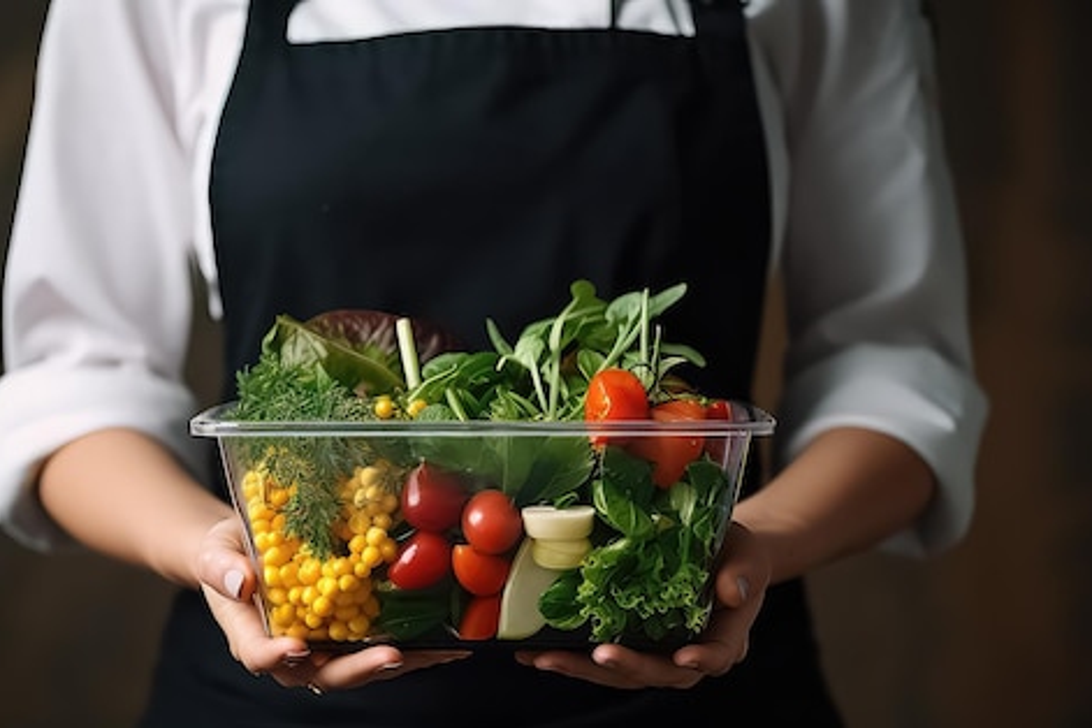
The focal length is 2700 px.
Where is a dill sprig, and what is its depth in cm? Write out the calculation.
Location: (302, 453)
Endpoints: (277, 355), (328, 552)
Size in pixels = sqrt((328 - 277)**2 + (552 - 355)**2) = 203 px
Actual size ~ 8.8 cm
Depth = focal length * actual size / size in pixels = 2700 * 8.8 / 203 = 117.0 cm
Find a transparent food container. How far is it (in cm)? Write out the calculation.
Location: (488, 527)
Endpoints: (246, 527), (724, 527)
Size in pixels = 724 - 246 = 478 px
Actual size ~ 20.5 cm
Depth = focal length * actual size / size in pixels = 2700 * 20.5 / 478 = 115.8 cm
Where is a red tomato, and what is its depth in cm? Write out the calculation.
Location: (671, 446)
Endpoints: (657, 485), (687, 399)
Size in pixels = sqrt((687 - 657)**2 + (485 - 399)**2) = 91 px
Actual size ~ 3.9 cm
Depth = focal length * actual size / size in pixels = 2700 * 3.9 / 91 = 115.7 cm
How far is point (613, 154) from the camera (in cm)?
146.8
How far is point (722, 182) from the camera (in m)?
1.49
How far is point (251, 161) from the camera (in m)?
1.47
